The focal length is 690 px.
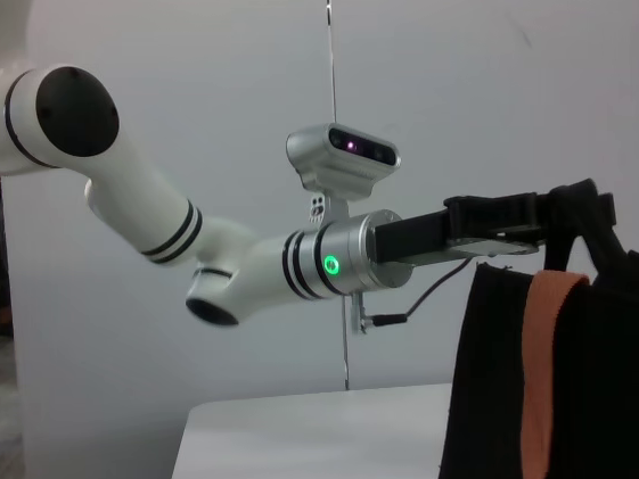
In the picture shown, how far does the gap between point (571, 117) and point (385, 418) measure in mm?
432

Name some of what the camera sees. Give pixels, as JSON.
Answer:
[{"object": "bag", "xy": [578, 391]}]

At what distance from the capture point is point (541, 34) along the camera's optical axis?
2.783 feet

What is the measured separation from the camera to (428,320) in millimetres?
864

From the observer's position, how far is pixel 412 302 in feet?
2.822

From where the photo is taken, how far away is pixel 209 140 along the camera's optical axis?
0.821 metres

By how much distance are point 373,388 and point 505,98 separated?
1.293 feet

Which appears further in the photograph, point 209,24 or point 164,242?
point 209,24

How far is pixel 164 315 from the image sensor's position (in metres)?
0.827

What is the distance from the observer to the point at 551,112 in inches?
33.69

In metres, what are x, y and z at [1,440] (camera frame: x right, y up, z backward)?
(-1.233, -0.783, -2.696)

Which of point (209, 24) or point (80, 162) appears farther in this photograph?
point (209, 24)

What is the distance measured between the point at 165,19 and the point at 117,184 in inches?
15.32

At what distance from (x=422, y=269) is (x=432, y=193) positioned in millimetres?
94

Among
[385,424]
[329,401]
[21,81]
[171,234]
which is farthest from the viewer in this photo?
[329,401]

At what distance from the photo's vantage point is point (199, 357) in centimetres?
83.6

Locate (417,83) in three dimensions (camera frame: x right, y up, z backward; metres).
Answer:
(0.119, 0.190, -0.840)

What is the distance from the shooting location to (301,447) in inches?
27.03
